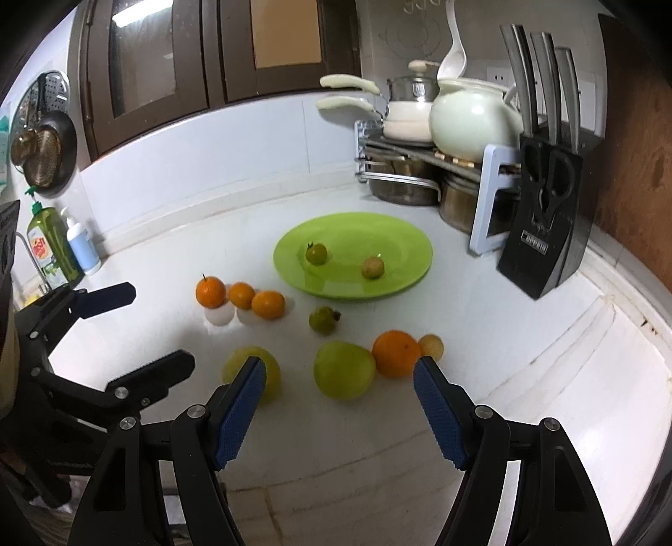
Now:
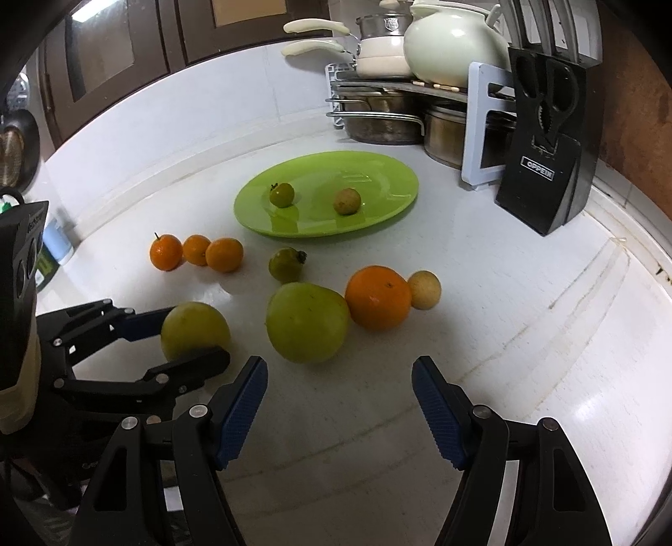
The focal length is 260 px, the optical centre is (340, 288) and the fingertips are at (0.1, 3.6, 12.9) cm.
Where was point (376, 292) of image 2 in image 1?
[396, 351]
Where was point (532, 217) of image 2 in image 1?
[527, 283]
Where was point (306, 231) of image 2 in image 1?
[337, 291]
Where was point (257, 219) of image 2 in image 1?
[295, 275]
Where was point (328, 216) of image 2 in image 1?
[356, 279]
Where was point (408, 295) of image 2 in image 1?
[419, 353]
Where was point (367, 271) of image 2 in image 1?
[390, 335]
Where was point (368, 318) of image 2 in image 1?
[388, 369]
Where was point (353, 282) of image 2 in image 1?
[378, 343]
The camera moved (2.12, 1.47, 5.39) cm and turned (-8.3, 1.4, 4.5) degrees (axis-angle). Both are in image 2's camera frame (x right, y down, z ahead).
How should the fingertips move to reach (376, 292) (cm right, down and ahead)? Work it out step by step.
Same point in image 1: (396, 351)
Lens distortion: too large to triangulate
Depth ≈ 14.9 cm
Right of the camera = (x - centre x) × depth / focal length = (376 - 340) × 14.9 / 260 = 2.1 cm
Down from the camera = (y - centre y) × depth / focal length = (292 - 288) × 14.9 / 260 = 0.2 cm
Offset = (right, down, depth) - fingertips = (2.1, 0.2, 14.9) - (0.1, 3.6, 12.9) = (2.0, -3.4, 2.0) cm
Between the fingers? no
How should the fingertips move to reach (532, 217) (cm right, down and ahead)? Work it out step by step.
Same point in image 1: (527, 283)
Lens distortion: too large to triangulate
Depth ≈ 22.1 cm
Right of the camera ≈ 21.3 cm
Down from the camera ≈ -7.9 cm
Offset = (right, down, depth) - fingertips = (21.3, -7.9, 22.1) - (0.1, 3.6, 12.9) = (21.2, -11.5, 9.2) cm
Between the fingers? no
